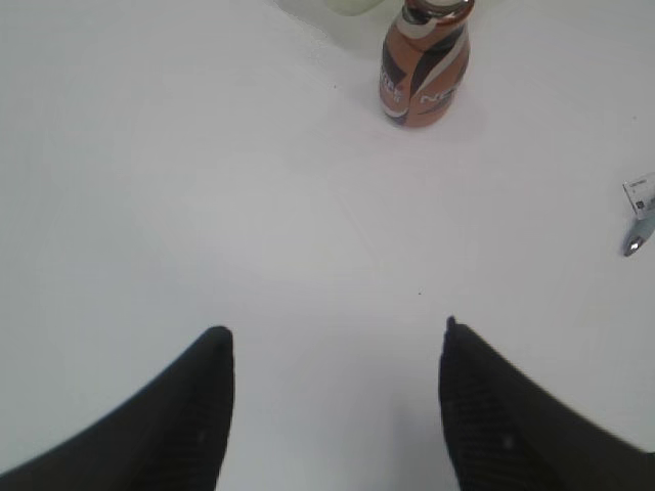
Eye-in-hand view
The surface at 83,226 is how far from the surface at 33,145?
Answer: Somewhere around 8 centimetres.
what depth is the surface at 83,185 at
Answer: It's 41 centimetres away.
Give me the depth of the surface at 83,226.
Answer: Estimated at 41 centimetres.
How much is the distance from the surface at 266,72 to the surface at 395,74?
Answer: Looks like 13 centimetres.
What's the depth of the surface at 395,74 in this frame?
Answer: Looks like 33 centimetres.
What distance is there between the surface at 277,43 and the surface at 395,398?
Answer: They're about 30 centimetres apart.
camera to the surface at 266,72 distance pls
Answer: Looks like 42 centimetres.
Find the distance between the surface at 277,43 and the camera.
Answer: I'd estimate 42 centimetres.
